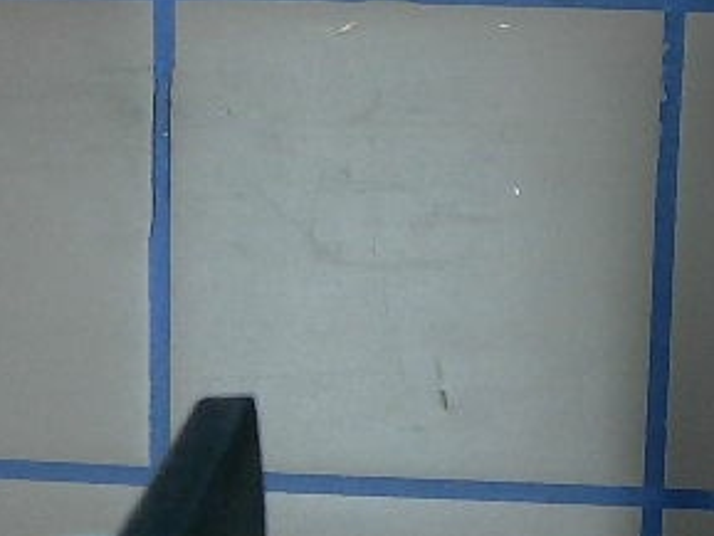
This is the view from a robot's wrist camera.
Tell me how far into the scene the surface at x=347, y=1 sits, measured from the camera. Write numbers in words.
Fifty-three centimetres
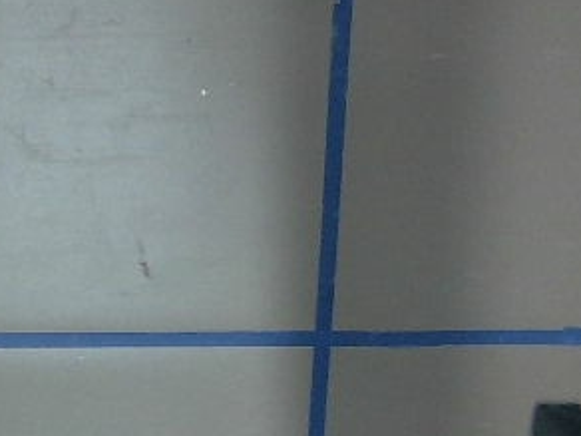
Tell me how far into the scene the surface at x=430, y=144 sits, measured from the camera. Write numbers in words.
Fifty-one centimetres
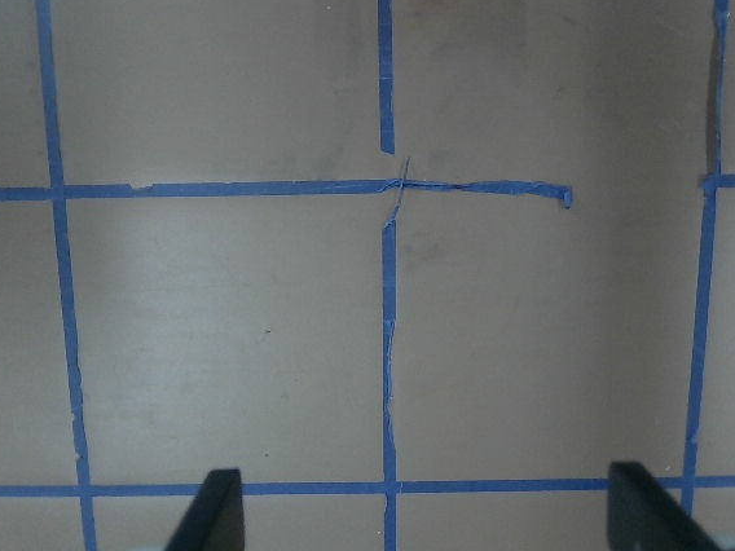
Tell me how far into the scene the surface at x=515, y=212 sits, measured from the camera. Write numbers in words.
Forty-four centimetres
